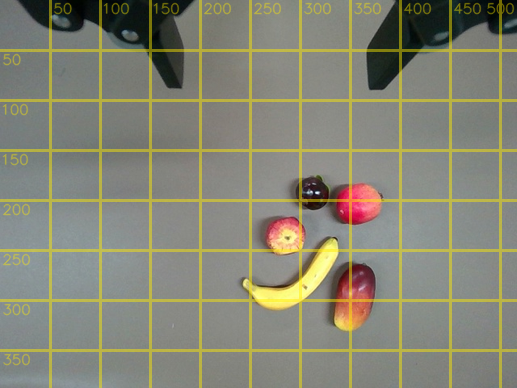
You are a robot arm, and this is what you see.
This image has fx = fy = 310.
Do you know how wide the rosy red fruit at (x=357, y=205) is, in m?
approx. 0.079 metres
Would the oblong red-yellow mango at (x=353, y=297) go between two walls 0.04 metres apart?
no
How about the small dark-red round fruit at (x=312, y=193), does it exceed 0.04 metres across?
yes
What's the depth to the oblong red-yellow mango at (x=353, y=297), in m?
approx. 0.543 metres
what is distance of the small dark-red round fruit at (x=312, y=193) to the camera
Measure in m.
approx. 0.557 metres
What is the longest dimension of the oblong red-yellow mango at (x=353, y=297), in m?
approx. 0.113 metres
